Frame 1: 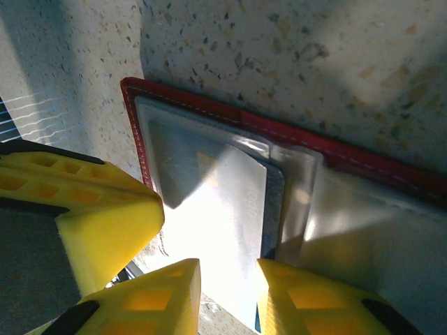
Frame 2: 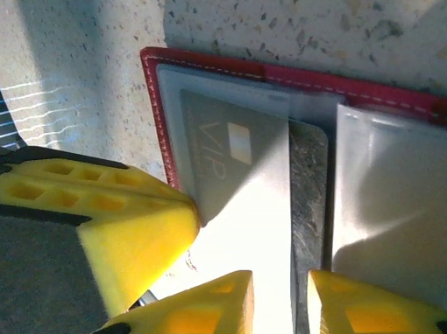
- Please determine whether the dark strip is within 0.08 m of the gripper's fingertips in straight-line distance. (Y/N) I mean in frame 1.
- Y
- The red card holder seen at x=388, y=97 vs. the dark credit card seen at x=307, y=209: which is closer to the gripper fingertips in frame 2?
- the dark credit card
